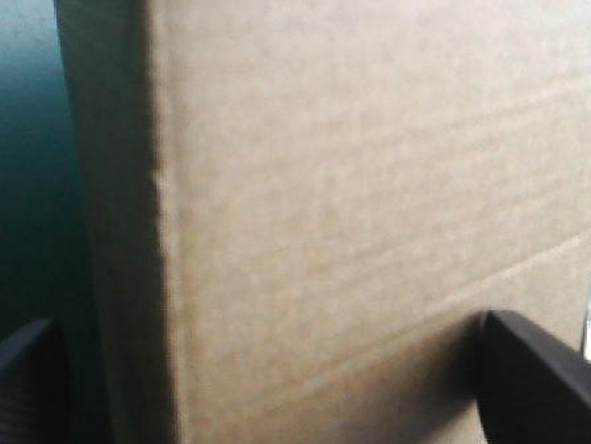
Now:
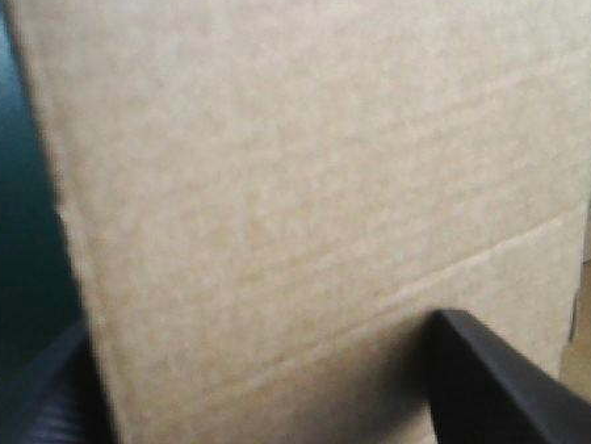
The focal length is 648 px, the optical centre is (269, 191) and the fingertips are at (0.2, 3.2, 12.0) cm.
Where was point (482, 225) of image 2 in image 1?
[518, 236]
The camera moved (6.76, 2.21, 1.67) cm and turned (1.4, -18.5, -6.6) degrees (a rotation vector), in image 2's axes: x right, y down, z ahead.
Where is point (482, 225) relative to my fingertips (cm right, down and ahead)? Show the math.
Match in image 1: (518, 236)
Lens distortion: small
Corrected for the turn = (518, 236) rotated by (-1.4, 18.5, 6.6) degrees = (794, 311)
Shift in x = 794 − 482 = 312 px
Pixels from centre = 794 − 269 = 525 px
Depth = (focal length × move right − pixels from centre × move ahead) / shift = (648 × 6.76 − 525 × 1.67) / 312 = (4380.48 − 876.75) / 312 = 3503.73 / 312 = 11.2 cm
Right of the camera = (x − centre x) × depth / focal length = (482 − 269) × 11.2 / 648 = 3.7 cm
Down from the camera = (y − centre y) × depth / focal length = (225 − 191) × 11.2 / 648 = 0.6 cm
Offset = (right, down, depth) − fingertips = (3.7, 0.6, 11.2) − (0.2, 3.2, 12.0) = (3.5, -2.6, -0.8) cm
Is that point where the fingertips would close? no
